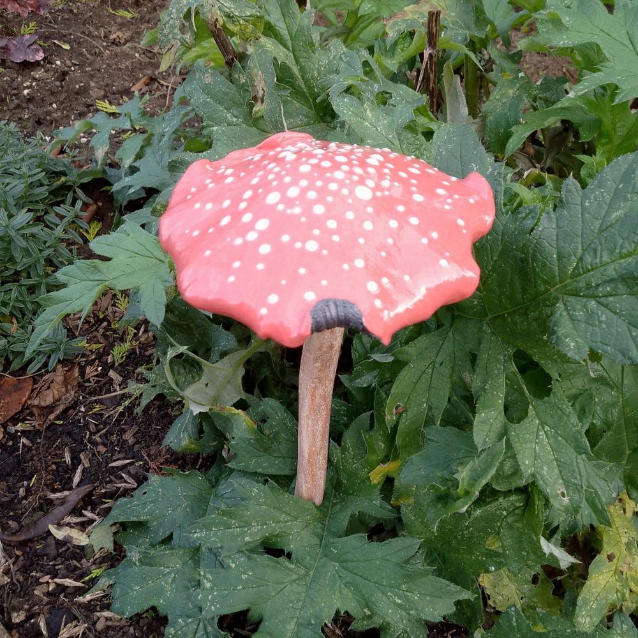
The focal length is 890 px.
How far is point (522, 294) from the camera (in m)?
0.668
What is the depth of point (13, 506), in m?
0.888
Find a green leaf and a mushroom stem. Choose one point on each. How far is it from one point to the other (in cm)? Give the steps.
Green leaf: at (106, 275), depth ≈ 73.4 cm
Mushroom stem: at (315, 411), depth ≈ 68.2 cm
Offset in the image plane ≈ 20.3 cm
Depth offset = 73.4 - 68.2 = 5.2 cm
Straight-line distance = sqrt(offset in the image plane^2 + depth offset^2) = sqrt(20.3^2 + 5.2^2) = 21.0 cm
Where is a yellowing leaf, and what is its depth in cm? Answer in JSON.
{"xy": [519, 591], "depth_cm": 76.6}
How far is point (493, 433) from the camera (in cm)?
65.5
